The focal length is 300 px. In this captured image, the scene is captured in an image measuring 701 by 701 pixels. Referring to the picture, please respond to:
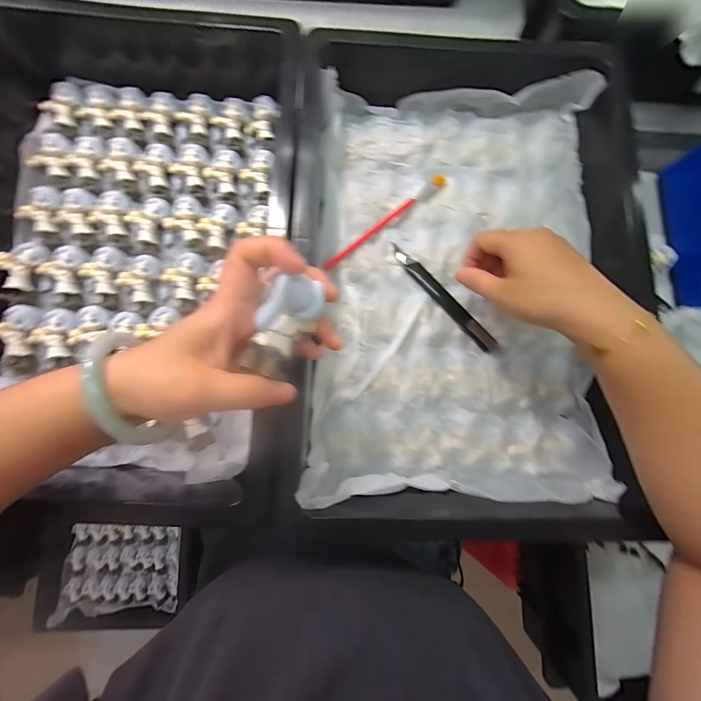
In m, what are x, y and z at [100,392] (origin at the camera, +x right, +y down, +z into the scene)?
(-0.124, 0.021, 0.149)

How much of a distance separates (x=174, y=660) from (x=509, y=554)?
2.174 feet

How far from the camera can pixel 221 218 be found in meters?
0.316

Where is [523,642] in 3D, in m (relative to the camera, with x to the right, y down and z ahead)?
(0.313, 0.527, 0.542)

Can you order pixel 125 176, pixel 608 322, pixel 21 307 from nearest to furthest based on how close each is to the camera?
pixel 608 322 → pixel 21 307 → pixel 125 176

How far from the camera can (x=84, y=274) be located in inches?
11.94

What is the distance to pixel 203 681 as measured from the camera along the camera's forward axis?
15.6cm

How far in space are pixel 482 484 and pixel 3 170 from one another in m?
0.619

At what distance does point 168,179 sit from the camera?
332mm

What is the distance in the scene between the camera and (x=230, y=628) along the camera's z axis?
185 mm

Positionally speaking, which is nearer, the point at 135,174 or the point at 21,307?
the point at 21,307

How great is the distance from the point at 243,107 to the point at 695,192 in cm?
50.8

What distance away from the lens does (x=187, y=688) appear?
0.499 ft

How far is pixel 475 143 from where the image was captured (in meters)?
0.332

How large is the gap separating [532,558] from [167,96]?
844 millimetres

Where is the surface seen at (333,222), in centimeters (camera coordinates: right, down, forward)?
(-1.8, -13.2, 31.0)

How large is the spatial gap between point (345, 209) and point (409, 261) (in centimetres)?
8.7

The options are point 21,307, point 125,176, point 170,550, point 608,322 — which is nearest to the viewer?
point 608,322

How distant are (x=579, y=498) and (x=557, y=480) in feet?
0.065

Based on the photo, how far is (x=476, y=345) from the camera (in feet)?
1.003

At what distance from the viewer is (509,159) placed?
33.2 centimetres

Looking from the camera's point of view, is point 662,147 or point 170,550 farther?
point 170,550

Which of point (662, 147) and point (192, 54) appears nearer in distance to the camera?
point (192, 54)
